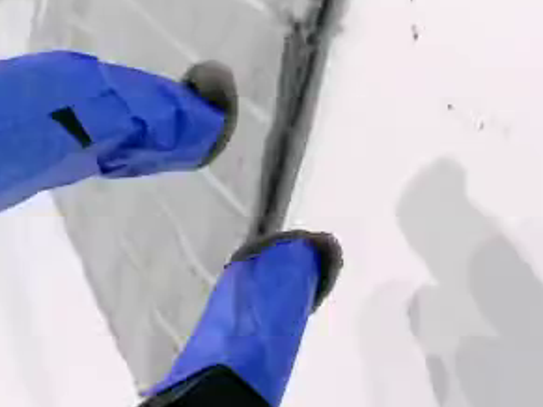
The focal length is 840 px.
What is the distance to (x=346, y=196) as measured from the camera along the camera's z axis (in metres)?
0.178

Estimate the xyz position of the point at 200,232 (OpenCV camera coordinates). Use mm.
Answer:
(-19, 8, 239)

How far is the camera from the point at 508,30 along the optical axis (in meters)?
0.136

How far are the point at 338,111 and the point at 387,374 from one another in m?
0.058

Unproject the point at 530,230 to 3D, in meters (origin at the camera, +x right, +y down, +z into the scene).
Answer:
(0.040, 0.004, 0.129)

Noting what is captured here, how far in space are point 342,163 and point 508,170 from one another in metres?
0.053

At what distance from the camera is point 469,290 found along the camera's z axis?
0.463 ft

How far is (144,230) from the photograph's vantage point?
283 millimetres

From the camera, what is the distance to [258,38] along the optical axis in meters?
0.210

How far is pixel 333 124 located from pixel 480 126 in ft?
0.164

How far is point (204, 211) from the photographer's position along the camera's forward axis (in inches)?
9.30

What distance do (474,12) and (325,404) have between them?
8.7 centimetres

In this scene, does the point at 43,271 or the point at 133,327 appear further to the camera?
the point at 43,271

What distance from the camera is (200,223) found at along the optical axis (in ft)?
0.784

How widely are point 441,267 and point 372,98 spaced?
42 mm

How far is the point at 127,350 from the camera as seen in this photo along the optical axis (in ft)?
0.950

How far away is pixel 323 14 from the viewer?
0.191 m

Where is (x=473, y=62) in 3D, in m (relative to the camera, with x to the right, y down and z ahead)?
(0.035, -0.025, 0.144)

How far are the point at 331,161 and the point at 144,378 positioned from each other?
0.389ft
